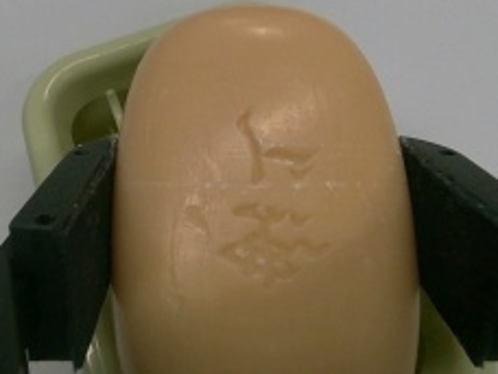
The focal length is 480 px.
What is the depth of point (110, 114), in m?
0.146
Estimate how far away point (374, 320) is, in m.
0.073
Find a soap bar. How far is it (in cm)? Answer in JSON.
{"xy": [267, 302], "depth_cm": 7.1}
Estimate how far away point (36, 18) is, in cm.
18.5
